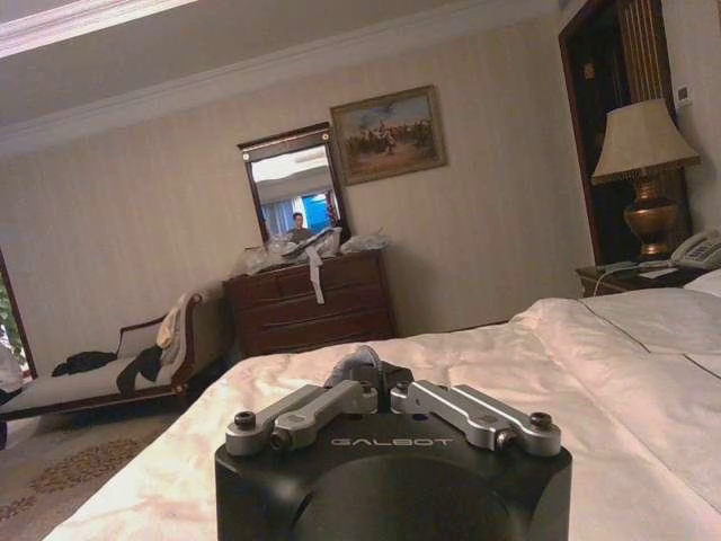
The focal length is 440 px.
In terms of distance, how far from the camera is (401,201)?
3.525 m

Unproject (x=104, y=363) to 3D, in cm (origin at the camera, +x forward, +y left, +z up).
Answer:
(376.5, 215.7, -77.2)

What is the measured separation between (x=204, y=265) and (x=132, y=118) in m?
1.366

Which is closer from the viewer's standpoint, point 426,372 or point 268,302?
point 426,372

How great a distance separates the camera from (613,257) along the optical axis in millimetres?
3193

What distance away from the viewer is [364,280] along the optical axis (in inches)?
122.49

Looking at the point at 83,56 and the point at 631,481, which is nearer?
the point at 631,481

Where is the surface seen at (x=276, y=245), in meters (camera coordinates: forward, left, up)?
(3.388, 0.603, 0.220)

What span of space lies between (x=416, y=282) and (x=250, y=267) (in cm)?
131.2

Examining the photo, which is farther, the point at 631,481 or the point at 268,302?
the point at 268,302

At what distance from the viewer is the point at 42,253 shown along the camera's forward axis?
12.775ft

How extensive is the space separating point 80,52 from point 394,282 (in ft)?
8.818

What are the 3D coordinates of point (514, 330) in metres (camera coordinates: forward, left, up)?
(1.514, -0.547, -0.196)

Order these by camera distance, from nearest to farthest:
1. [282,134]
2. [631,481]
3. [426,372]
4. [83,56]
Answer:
[631,481]
[426,372]
[83,56]
[282,134]

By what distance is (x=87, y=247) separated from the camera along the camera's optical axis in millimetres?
3846

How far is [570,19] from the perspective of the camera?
301.1 centimetres

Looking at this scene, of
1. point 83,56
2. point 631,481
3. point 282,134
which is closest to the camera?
point 631,481

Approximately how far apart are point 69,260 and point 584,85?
14.510 ft

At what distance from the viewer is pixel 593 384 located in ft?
2.922

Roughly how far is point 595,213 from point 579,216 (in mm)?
177

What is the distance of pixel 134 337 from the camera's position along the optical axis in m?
3.783

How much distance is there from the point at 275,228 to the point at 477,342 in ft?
8.064

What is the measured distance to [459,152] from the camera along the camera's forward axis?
343.7 centimetres
